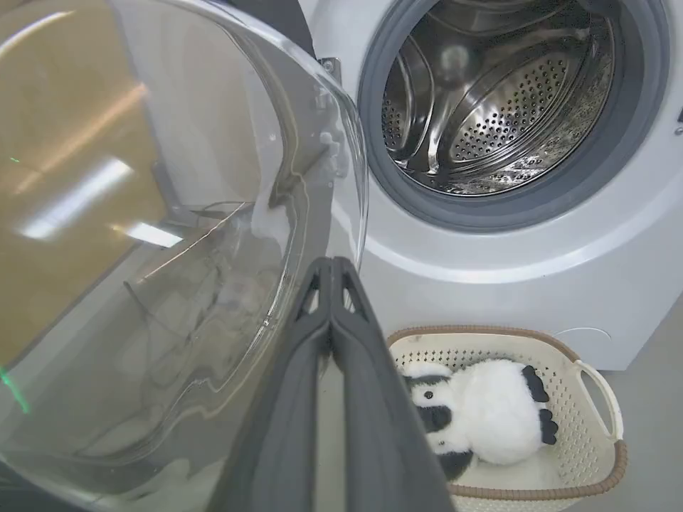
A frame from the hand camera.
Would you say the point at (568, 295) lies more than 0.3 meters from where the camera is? Yes
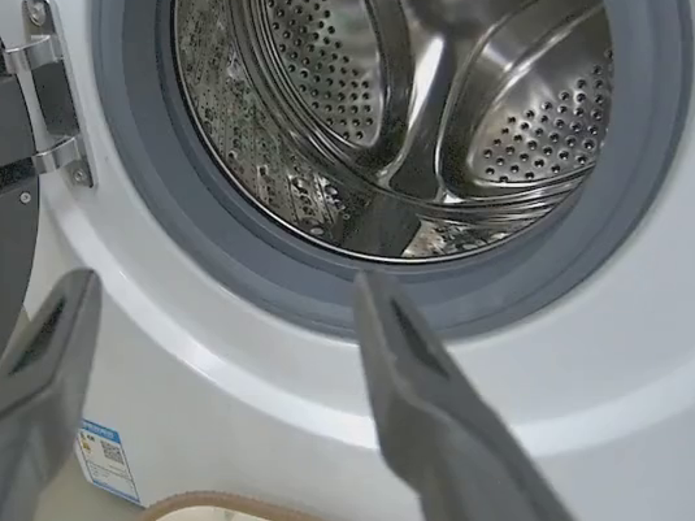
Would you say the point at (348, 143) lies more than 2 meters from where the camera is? No
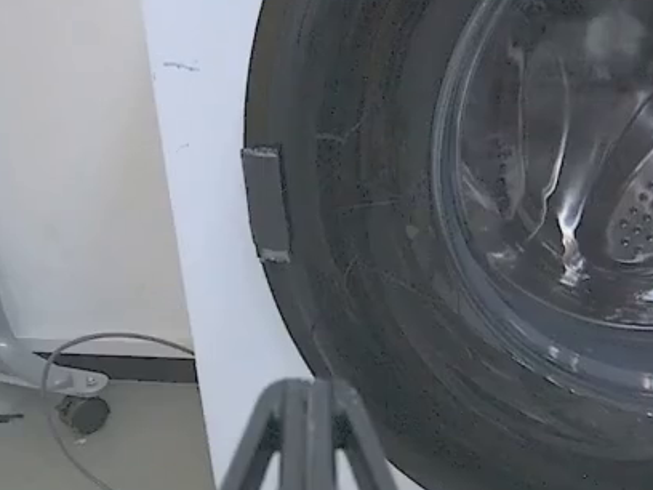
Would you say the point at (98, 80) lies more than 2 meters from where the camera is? No
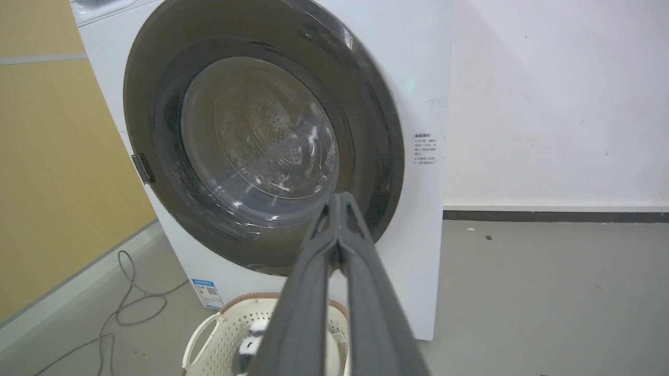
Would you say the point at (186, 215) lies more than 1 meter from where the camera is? No
